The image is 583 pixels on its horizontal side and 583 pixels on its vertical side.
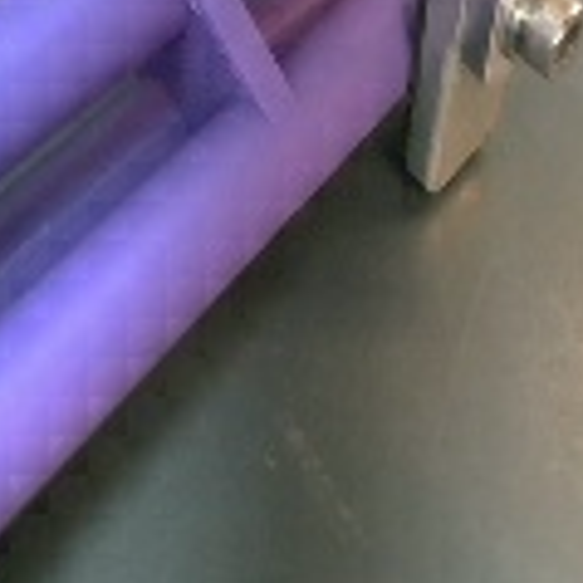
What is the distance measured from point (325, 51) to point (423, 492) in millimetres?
55

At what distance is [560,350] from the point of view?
129 millimetres

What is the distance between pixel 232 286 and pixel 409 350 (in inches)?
1.21

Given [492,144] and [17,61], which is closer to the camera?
[17,61]

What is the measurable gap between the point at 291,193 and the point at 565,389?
0.168 feet

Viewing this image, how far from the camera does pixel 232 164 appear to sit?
11.5 cm

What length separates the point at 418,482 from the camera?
12.0 centimetres

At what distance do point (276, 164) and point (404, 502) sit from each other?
0.142 feet

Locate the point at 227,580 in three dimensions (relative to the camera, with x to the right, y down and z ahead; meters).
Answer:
(-0.009, 0.031, 0.113)

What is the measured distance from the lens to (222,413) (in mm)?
123

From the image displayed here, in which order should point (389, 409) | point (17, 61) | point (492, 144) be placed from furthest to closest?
point (492, 144) > point (389, 409) > point (17, 61)

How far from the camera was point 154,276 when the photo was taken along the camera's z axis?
10.9 cm

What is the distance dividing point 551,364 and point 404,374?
2.5 centimetres

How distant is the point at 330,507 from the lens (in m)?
0.12

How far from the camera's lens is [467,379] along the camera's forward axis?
0.415 feet

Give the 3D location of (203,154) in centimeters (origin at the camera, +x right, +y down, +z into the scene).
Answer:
(-1.3, -1.6, 11.5)

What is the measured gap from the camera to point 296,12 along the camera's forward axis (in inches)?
5.33

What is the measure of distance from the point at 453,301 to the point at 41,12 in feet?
0.24

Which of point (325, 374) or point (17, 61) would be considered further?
point (325, 374)

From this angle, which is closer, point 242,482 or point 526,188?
point 242,482

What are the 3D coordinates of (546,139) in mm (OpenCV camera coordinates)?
(50, -22, 147)

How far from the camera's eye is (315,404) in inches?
4.89

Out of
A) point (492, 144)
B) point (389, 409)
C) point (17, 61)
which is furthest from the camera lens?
point (492, 144)
